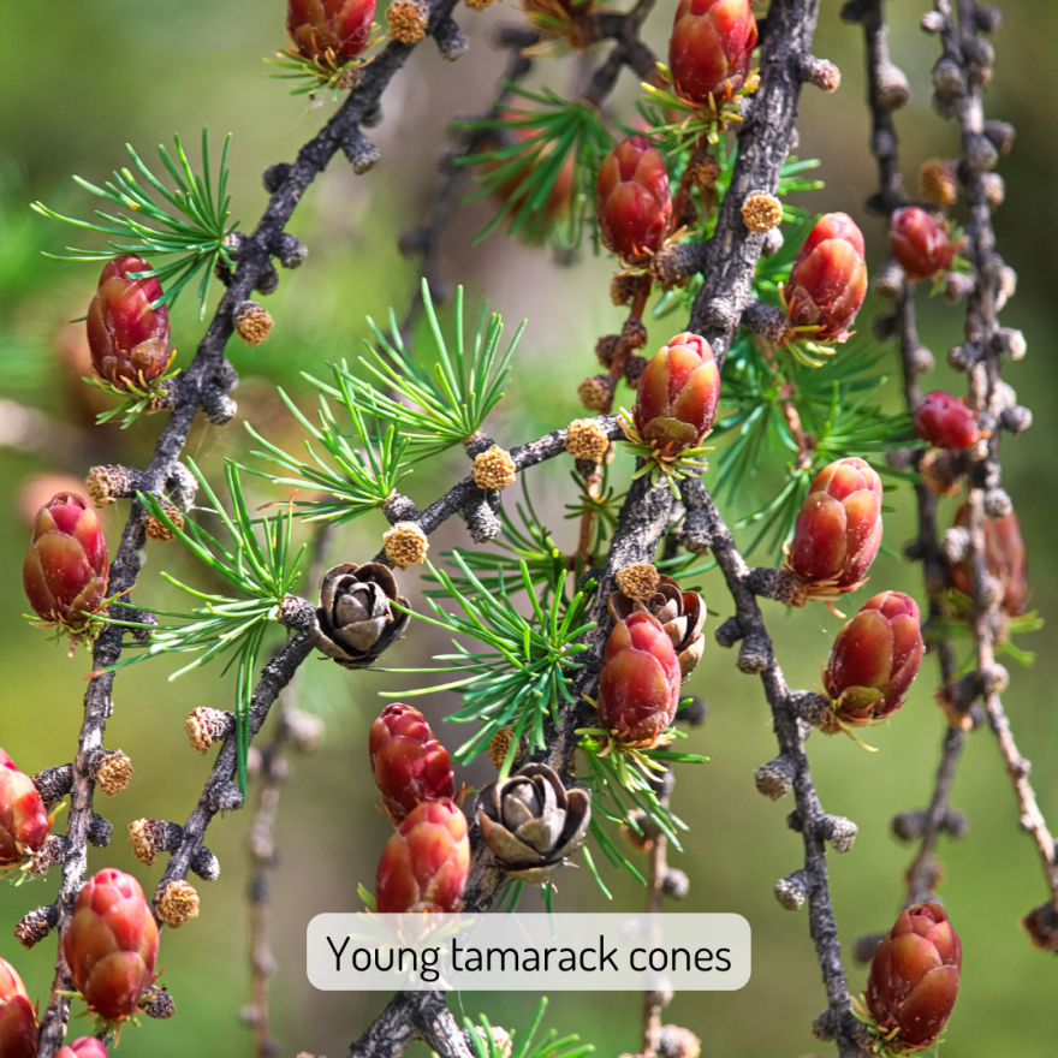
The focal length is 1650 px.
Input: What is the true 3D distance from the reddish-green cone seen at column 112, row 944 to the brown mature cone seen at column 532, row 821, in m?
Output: 0.045
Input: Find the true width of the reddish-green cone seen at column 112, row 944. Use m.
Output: 0.010
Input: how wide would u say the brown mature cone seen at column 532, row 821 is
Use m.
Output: 0.012
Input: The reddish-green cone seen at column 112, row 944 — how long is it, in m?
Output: 0.016
